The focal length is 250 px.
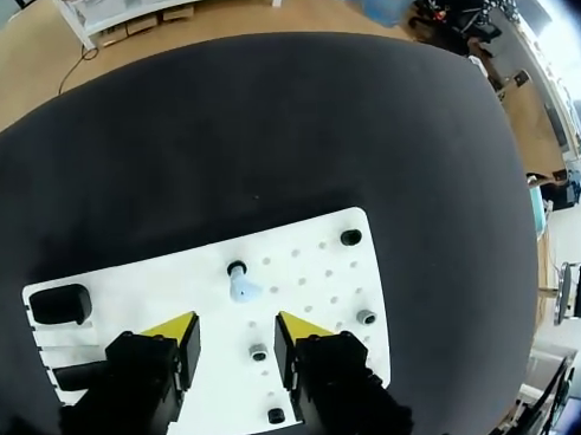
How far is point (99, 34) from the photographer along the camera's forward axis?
84.4 cm

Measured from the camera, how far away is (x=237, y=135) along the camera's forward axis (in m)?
0.178

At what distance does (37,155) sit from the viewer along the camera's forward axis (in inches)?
5.46

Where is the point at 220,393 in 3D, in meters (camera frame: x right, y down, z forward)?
(-0.045, 0.127, 0.143)

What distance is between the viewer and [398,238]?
19.2 centimetres

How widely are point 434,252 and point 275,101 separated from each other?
0.189 m

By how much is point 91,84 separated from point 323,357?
0.282 m

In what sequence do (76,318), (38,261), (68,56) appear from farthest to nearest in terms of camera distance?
(68,56) → (38,261) → (76,318)

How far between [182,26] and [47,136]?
1.322 metres

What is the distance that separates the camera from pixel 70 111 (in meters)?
0.151

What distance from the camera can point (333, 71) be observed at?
0.668 feet

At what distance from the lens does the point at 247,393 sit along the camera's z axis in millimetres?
147

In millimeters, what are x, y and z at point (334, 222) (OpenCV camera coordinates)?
(31, 4, 175)

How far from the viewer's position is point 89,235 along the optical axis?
0.145 metres

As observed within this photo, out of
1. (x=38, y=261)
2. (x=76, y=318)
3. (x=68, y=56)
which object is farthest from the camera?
(x=68, y=56)

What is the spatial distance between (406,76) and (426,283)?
212 millimetres

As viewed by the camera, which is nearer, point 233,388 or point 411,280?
point 233,388

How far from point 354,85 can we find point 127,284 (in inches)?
9.87

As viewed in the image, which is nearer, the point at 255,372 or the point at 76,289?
the point at 76,289

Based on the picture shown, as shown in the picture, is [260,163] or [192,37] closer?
[260,163]

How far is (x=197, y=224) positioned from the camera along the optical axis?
0.539 feet

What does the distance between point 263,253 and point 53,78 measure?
1728 millimetres

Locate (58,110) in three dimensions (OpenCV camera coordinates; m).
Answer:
(-0.219, -0.112, 0.148)
